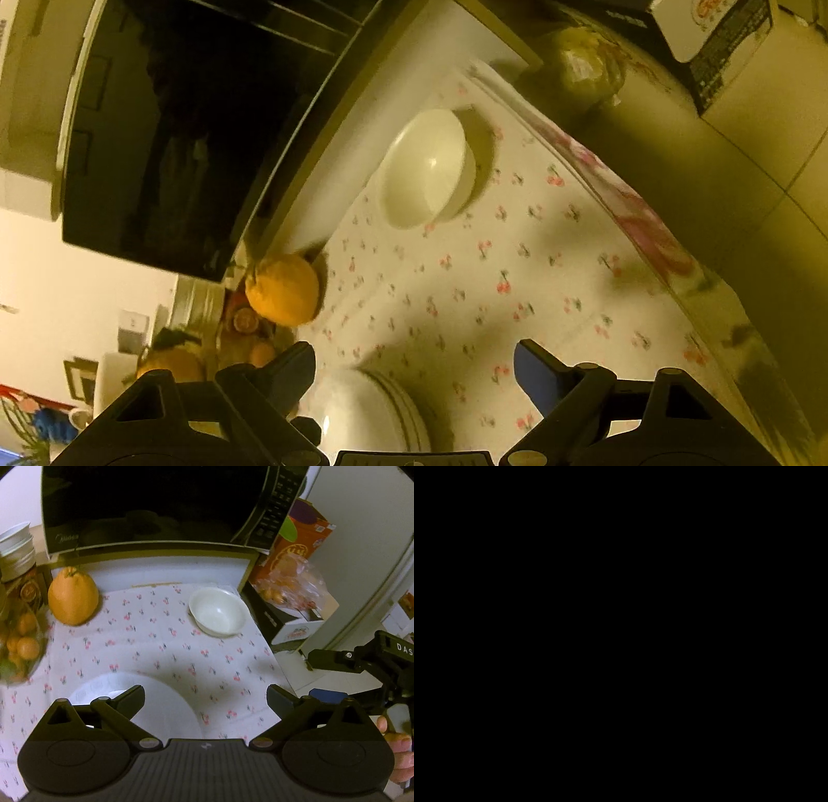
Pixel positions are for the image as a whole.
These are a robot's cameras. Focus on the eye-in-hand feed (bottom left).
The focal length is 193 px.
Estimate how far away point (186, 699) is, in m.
0.262
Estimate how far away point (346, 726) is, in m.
0.057
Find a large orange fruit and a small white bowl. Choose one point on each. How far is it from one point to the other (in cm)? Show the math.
Large orange fruit: pixel (73, 600), depth ~ 23.3 cm
Small white bowl: pixel (219, 612), depth ~ 37.8 cm
Difference across the image ~ 22.5 cm
Depth difference = 37.8 - 23.3 = 14.5 cm
Total distance = sqrt(difference across the image**2 + depth difference**2) = sqrt(22.5**2 + 14.5**2) = 26.8 cm
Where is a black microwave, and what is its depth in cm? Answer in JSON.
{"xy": [155, 504], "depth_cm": 21.8}
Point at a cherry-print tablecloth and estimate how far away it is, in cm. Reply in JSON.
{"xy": [160, 647], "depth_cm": 30.0}
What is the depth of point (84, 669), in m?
0.240
